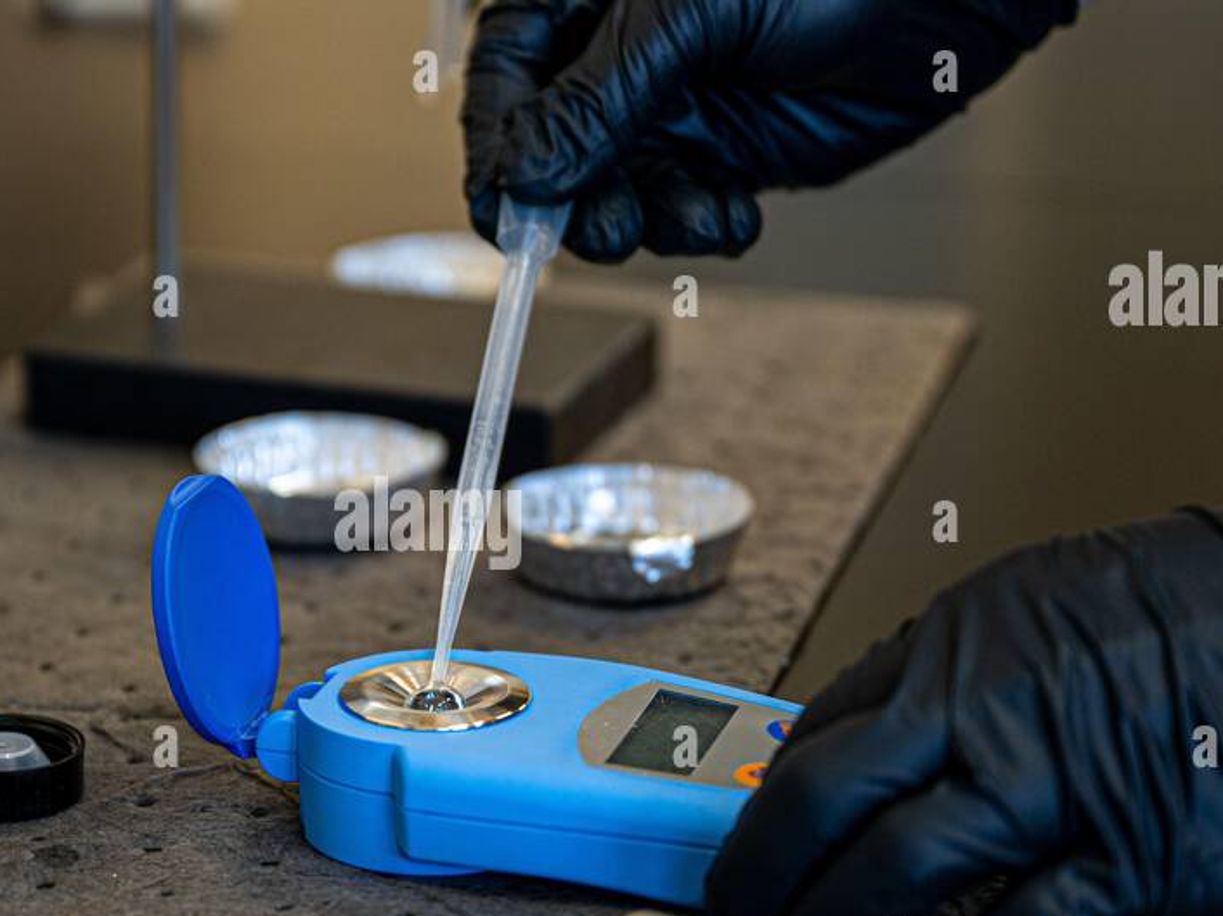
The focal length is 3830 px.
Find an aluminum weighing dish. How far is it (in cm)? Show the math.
Location: (316, 466)
Edges: (200, 470), (447, 452)
Apparent span = √((447 - 200)² + (470 - 452)²) = 248 px
True span ≈ 5.9 cm
Depth = focal length · true span / apparent span = 3830 · 5.9 / 248 = 91.1 cm
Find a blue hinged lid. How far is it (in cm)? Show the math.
Location: (217, 612)
Edges: (201, 475), (238, 754)
Apparent span = √((238 - 201)² + (754 - 475)²) = 281 px
True span ≈ 5.3 cm
Depth = focal length · true span / apparent span = 3830 · 5.3 / 281 = 72.2 cm
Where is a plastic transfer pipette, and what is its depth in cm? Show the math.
Location: (492, 409)
Edges: (428, 696), (537, 206)
Apparent span = √((537 - 428)² + (696 - 206)²) = 502 px
True span ≈ 10.1 cm
Depth = focal length · true span / apparent span = 3830 · 10.1 / 502 = 77.1 cm
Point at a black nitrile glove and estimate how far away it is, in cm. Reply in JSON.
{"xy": [756, 28], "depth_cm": 83.2}
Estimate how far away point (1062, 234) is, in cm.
110.8
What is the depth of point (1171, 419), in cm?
96.0
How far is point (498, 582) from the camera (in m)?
0.859
